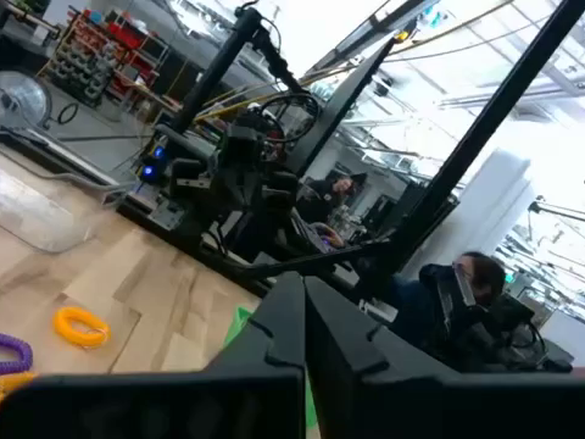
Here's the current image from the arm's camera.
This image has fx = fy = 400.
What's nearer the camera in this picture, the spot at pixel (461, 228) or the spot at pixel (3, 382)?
The spot at pixel (3, 382), I think.
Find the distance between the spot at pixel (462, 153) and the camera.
743 millimetres from the camera.
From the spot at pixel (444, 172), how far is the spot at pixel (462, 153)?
Best guess: 46 millimetres.
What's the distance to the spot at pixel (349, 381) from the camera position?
It's roughly 66 millimetres from the lens.
